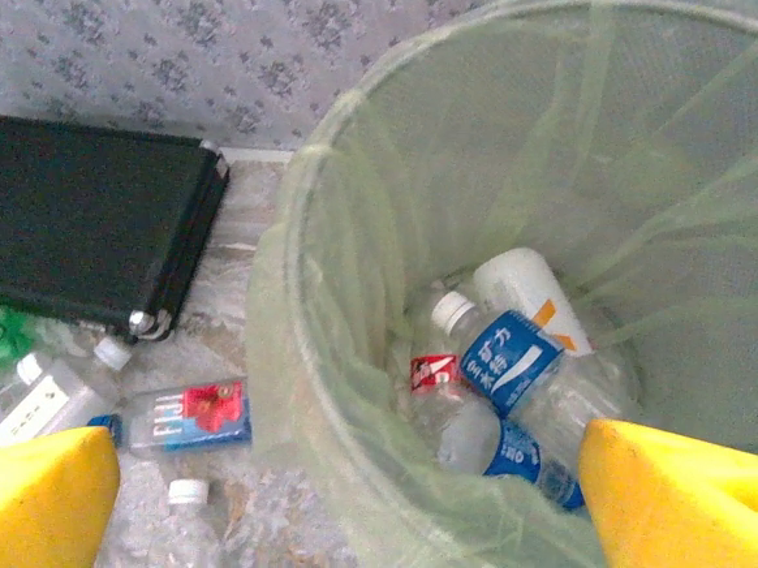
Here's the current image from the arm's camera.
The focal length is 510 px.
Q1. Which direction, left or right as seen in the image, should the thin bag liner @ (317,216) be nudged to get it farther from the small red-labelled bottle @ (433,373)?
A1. left

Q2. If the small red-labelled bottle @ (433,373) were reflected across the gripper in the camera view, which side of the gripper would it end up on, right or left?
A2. left

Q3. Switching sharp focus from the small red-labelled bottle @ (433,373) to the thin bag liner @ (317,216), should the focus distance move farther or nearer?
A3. nearer

